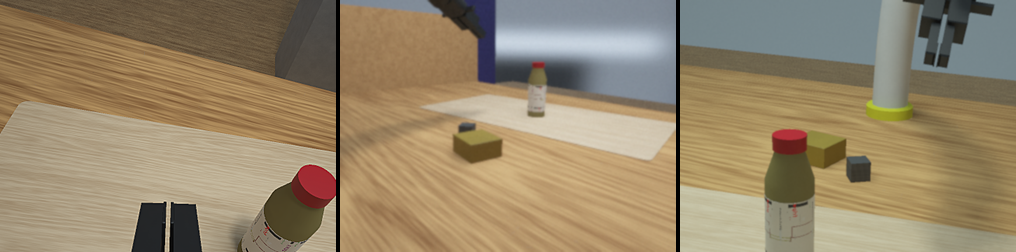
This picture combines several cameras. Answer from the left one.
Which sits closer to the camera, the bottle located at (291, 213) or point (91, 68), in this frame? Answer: the bottle located at (291, 213)
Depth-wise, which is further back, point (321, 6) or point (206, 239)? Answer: point (321, 6)
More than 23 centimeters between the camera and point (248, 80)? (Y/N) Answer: Y
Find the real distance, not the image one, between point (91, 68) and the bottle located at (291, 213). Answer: 36.8 centimeters
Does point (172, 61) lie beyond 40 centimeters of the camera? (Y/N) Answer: Y
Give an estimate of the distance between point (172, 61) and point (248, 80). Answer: 13.1 centimeters
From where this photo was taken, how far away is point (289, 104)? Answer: 51.0 centimeters
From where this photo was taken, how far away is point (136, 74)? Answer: 51.0 centimeters
